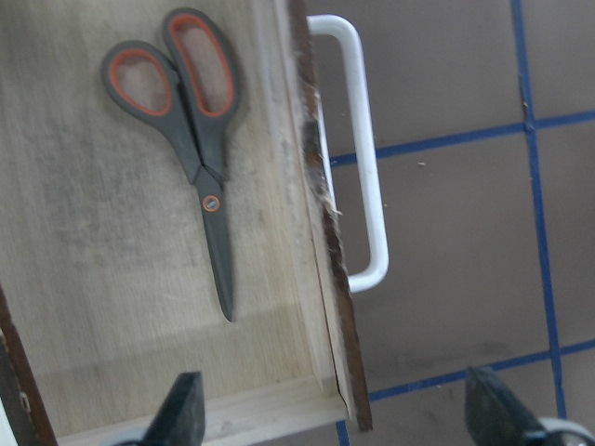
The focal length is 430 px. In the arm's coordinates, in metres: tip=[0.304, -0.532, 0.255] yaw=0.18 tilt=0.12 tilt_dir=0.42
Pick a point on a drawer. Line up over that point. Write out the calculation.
Drawer: pixel (106, 274)
Spot straight below the gripper: (296, 295)
Offset right in the picture ≈ -0.121 m
Offset up in the picture ≈ 0.021 m
Picture right, in the arm's axes = (cos(yaw), sin(yaw)) = (cos(0.18), sin(0.18)) = (0.984, 0.179)
Picture up, in the arm's axes = (-sin(yaw), cos(yaw)) = (-0.179, 0.984)
Move = offset right × picture right + offset up × picture up = -0.121 × (0.984, 0.179) + 0.021 × (-0.179, 0.984) = (-0.123, -0.001) m
New position = tip + move = (0.304, -0.532) + (-0.123, -0.001) = (0.181, -0.533) m
Distance to move = √((-0.123)² + (-0.001)²) = 0.123 m
Lined up already (within 0.02 m)? 0.123 ≥ 0.02, so no
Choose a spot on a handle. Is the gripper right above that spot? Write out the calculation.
Handle: pixel (323, 25)
Spot straight below the gripper: (296, 295)
Offset right in the picture ≈ 0.016 m
Offset up in the picture ≈ 0.164 m
Picture right, in the arm's axes = (cos(yaw), sin(yaw)) = (cos(0.18), sin(0.18)) = (0.984, 0.179)
Picture up, in the arm's axes = (-sin(yaw), cos(yaw)) = (-0.179, 0.984)
Move = offset right × picture right + offset up × picture up = 0.016 × (0.984, 0.179) + 0.164 × (-0.179, 0.984) = (-0.014, 0.164) m
New position = tip + move = (0.304, -0.532) + (-0.014, 0.164) = (0.290, -0.368) m
Distance to move = √((-0.014)² + 0.164²) = 0.165 m
Lined up (within 0.02 m)? 0.165 ≥ 0.02, so no
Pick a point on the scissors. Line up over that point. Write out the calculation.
Scissors: pixel (191, 109)
Spot straight below the gripper: (296, 295)
Offset right in the picture ≈ -0.063 m
Offset up in the picture ≈ 0.123 m
Picture right, in the arm's axes = (cos(yaw), sin(yaw)) = (cos(0.18), sin(0.18)) = (0.984, 0.179)
Picture up, in the arm's axes = (-sin(yaw), cos(yaw)) = (-0.179, 0.984)
Move = offset right × picture right + offset up × picture up = -0.063 × (0.984, 0.179) + 0.123 × (-0.179, 0.984) = (-0.084, 0.110) m
New position = tip + move = (0.304, -0.532) + (-0.084, 0.110) = (0.220, -0.422) m
Distance to move = √((-0.084)² + 0.110²) = 0.138 m
Lined up already (within 0.02 m)? 0.138 ≥ 0.02, so no
